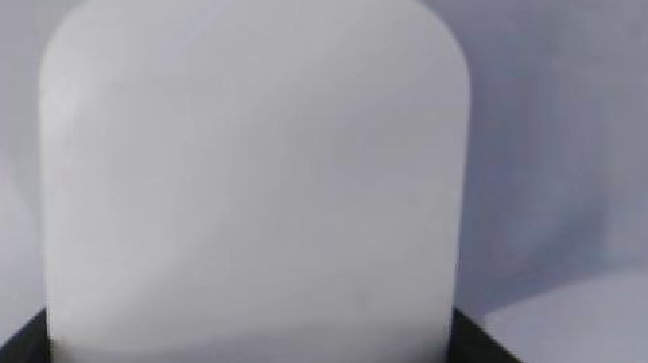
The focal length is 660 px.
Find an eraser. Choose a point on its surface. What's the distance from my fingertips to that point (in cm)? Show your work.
Where the fingertips would meet: pixel (244, 342), depth ≈ 12.1 cm
Eraser: pixel (248, 244), depth ≈ 9.7 cm
Forward = object depth - fingertip depth = 9.7 - 12.1 = -2.4 cm
Right of the fingertips ≈ 0.1 cm
Down from the fingertips ≈ -2.0 cm
Distance = √(forward² + right² + down²) = √((-2.4)² + 0.1² + (-2.0)²) = 3.1 cm
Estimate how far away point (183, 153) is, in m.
0.094
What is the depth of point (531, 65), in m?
0.137
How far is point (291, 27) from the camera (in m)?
0.092
